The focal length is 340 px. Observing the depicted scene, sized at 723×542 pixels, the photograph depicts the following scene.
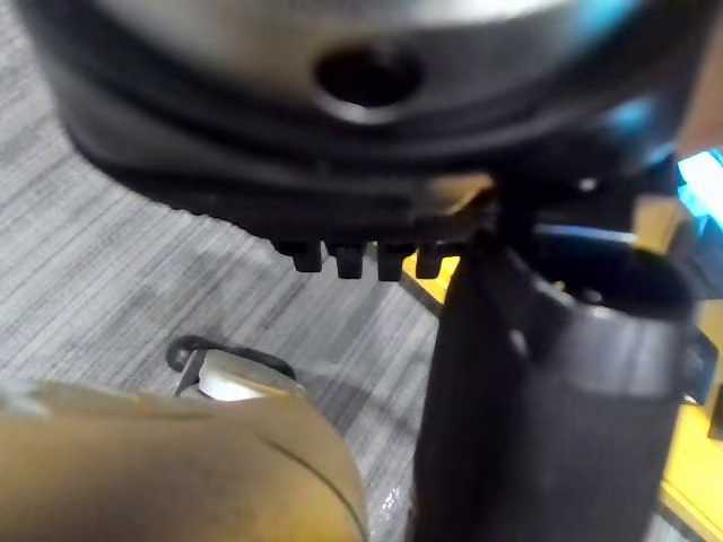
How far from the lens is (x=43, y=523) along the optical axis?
0.330 ft

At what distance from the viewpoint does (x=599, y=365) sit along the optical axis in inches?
1.74

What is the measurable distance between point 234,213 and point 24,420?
0.144 m

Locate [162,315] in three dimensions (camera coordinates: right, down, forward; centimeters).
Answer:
(-33.8, 4.2, 52.8)

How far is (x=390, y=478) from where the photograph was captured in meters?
0.617

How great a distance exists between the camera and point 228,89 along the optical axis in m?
0.044

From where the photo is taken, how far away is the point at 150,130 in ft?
0.151

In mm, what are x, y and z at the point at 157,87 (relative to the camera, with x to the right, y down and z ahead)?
(-28, -26, 43)

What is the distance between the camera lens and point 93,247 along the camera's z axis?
510 millimetres

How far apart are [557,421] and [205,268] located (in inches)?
23.44

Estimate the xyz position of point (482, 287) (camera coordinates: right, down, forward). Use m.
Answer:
(0.018, 0.000, 0.055)

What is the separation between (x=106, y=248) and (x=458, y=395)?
2.081 feet

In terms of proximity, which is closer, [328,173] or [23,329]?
[328,173]

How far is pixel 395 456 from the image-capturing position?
2.050 ft

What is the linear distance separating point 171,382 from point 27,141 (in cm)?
42.5

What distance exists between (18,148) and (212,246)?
1.012 ft

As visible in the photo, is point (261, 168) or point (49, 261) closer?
point (261, 168)

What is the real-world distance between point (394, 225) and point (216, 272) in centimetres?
56.2

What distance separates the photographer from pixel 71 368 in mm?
488

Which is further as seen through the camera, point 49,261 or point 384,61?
point 49,261

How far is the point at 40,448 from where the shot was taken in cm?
11.9
